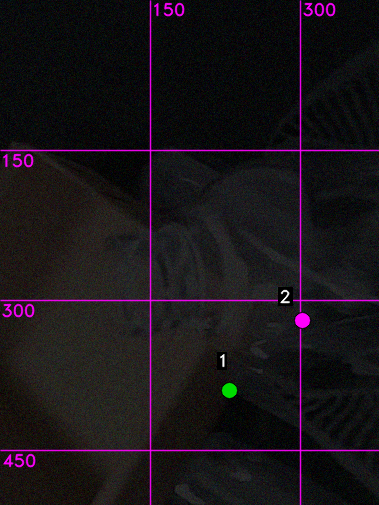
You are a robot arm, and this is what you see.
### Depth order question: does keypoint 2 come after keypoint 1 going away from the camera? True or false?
false

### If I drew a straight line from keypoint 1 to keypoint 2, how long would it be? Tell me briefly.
The straight-line distance between keypoint 1 and keypoint 2 is 16.9 cm.

